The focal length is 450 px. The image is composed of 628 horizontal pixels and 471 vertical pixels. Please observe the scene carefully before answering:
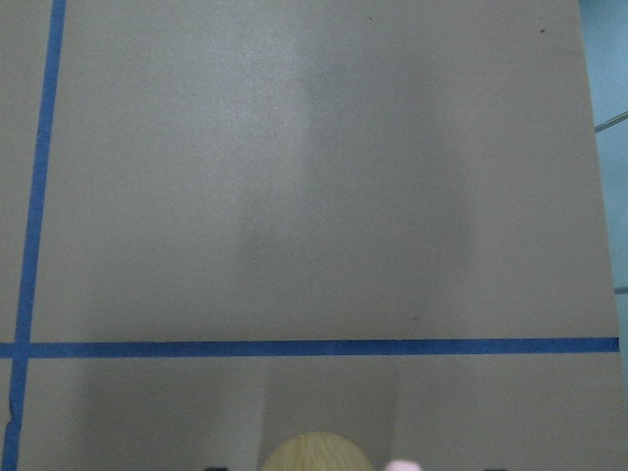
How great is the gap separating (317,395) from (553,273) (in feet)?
0.605

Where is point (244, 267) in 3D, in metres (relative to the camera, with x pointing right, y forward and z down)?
(-0.048, 0.310, 0.023)

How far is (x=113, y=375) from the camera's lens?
0.296 metres

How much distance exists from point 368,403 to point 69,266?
0.220 metres

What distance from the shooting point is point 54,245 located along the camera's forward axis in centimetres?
30.7

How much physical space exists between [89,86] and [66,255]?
12.2cm

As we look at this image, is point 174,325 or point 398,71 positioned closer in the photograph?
point 174,325

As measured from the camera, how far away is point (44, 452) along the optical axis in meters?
0.287

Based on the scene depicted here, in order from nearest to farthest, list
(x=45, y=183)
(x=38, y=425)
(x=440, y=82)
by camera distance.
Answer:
1. (x=38, y=425)
2. (x=45, y=183)
3. (x=440, y=82)

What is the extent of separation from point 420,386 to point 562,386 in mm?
97

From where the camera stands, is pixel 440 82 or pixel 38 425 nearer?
pixel 38 425

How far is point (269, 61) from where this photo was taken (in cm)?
33.5

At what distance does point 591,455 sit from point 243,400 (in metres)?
0.233

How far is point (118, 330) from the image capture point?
300 mm

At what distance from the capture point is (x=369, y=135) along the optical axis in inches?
12.94

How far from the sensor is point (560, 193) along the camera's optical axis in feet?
1.073

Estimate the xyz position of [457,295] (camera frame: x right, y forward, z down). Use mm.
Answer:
(98, 313, 43)

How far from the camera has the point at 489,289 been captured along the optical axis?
31.4 cm

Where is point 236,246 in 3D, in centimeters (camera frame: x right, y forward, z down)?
(-5.4, 31.2, 0.9)

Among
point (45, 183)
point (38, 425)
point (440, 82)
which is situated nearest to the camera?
point (38, 425)

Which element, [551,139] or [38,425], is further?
[551,139]

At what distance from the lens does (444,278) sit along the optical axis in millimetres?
314

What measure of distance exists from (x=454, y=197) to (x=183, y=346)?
214 millimetres
